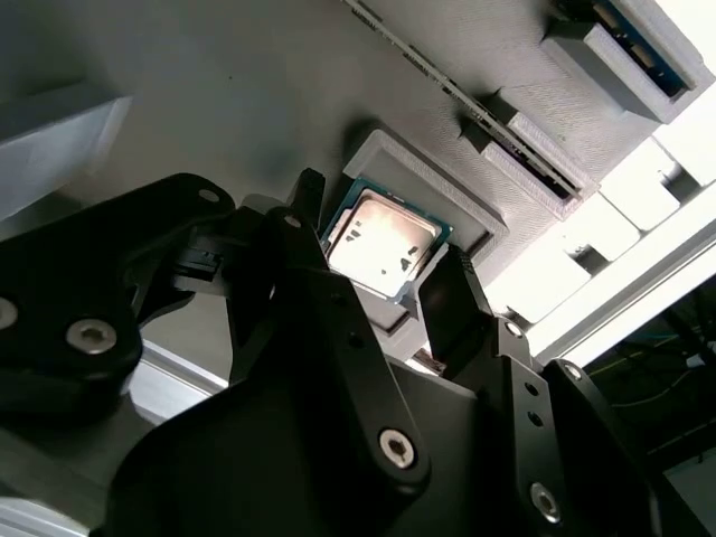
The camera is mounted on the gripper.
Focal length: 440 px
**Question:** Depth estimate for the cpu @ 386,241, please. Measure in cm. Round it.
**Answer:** 15 cm

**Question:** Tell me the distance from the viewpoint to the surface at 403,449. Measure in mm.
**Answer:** 64 mm

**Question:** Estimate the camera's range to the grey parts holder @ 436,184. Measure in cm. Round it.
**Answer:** 14 cm

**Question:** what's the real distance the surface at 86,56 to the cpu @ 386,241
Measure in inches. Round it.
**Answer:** 4 in

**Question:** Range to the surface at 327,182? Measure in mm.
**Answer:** 154 mm

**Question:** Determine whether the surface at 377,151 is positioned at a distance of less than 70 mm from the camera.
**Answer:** no

